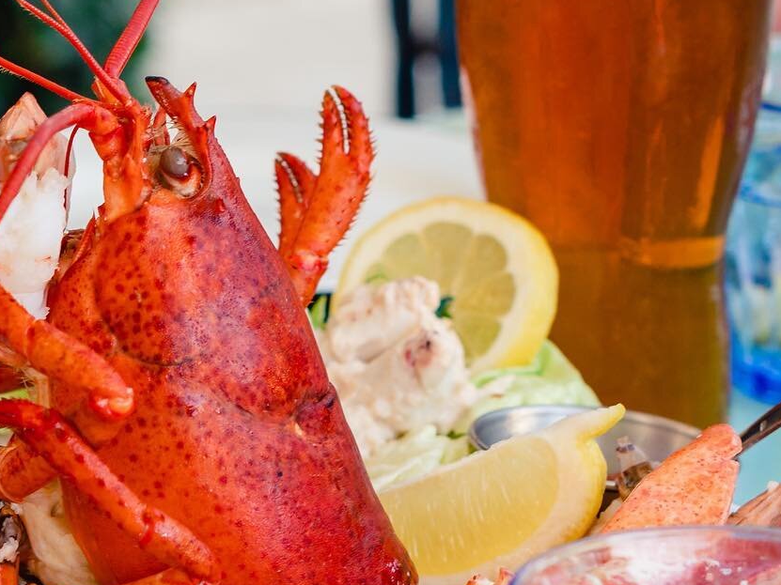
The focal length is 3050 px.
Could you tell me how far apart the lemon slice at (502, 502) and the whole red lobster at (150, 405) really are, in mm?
It comes to 87 mm.
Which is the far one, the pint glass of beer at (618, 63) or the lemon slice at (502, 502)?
the pint glass of beer
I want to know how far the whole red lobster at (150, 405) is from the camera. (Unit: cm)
I'd say 67.9 cm.
